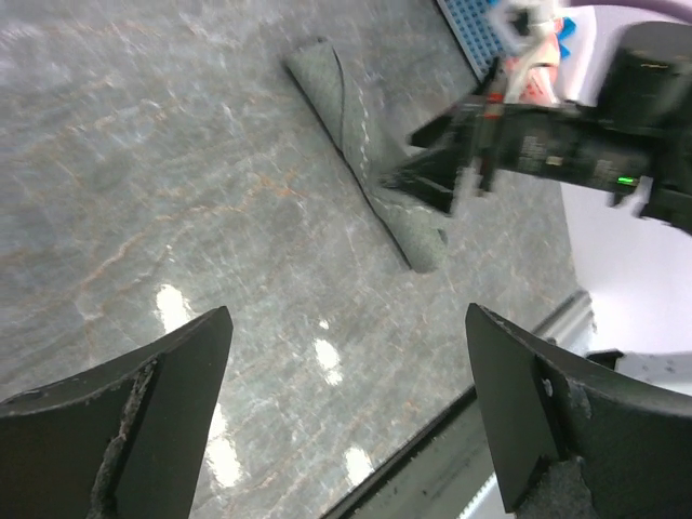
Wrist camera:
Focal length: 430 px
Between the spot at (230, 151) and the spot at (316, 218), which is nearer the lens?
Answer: spot at (230, 151)
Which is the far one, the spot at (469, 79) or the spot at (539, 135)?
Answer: spot at (469, 79)
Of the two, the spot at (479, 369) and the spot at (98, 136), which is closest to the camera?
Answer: spot at (479, 369)
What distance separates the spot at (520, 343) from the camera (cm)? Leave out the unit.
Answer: 10.5
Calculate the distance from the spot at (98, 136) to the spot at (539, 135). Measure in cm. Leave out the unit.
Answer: 32.2
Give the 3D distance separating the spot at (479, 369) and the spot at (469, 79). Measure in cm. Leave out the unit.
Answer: 57.1
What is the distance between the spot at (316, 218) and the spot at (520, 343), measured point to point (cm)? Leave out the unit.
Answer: 31.6
